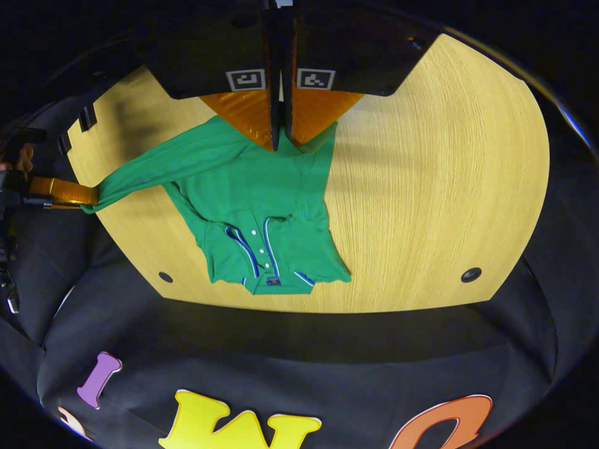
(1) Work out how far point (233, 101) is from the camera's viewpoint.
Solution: approximately 7.5 cm
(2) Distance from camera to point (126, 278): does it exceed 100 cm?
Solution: no
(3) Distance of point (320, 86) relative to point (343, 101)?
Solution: approximately 2.1 cm
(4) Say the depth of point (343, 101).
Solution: approximately 7.7 cm
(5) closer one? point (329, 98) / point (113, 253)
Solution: point (329, 98)
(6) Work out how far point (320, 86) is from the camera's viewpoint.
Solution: approximately 6.1 cm
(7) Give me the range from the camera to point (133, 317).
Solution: approximately 38.6 cm
